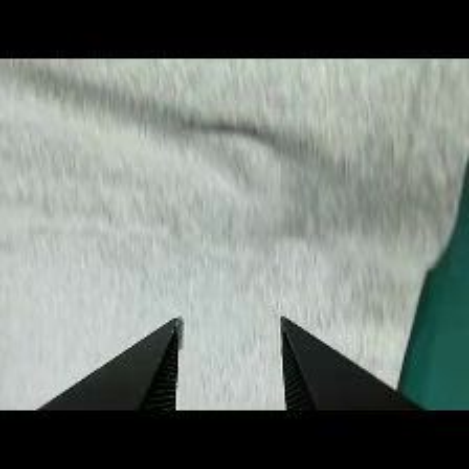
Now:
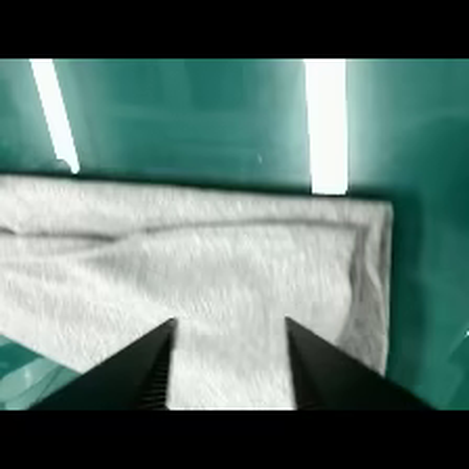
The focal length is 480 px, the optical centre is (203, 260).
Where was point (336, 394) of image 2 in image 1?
on the gripper
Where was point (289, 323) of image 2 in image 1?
on the gripper
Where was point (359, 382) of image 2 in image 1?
on the gripper
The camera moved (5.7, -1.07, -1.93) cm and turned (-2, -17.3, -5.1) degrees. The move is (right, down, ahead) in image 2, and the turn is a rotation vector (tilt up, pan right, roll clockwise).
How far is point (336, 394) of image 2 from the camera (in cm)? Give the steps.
Match in image 1: it moves with the camera, so can't triangulate
Depth ≈ 11.1 cm
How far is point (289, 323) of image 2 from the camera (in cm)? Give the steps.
Match in image 1: it moves with the camera, so can't triangulate
Depth ≈ 16.0 cm
